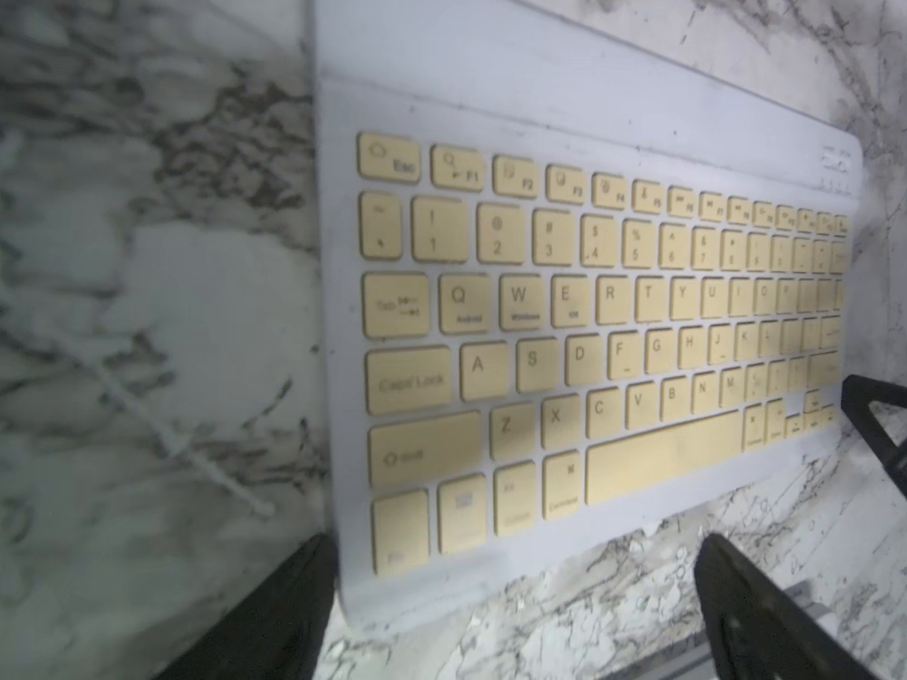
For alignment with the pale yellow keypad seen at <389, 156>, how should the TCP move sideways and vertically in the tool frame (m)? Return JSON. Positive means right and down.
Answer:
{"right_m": -0.027, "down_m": -0.079}
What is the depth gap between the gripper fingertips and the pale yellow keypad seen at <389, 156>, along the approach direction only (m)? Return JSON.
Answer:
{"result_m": 0.036}
